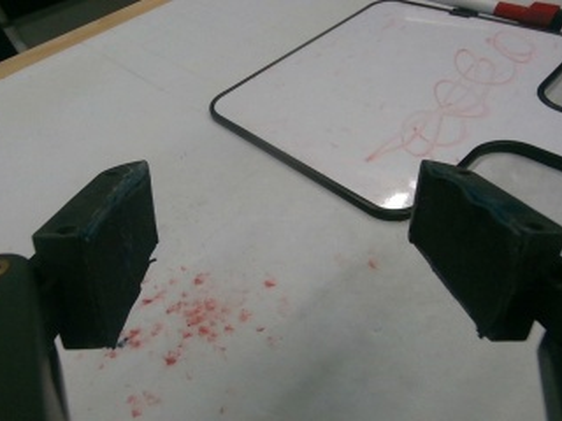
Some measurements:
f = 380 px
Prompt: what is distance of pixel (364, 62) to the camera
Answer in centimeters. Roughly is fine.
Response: approximately 27 cm

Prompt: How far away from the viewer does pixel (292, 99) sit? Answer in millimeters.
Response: approximately 251 mm

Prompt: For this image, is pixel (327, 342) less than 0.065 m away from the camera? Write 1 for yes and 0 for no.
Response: 0

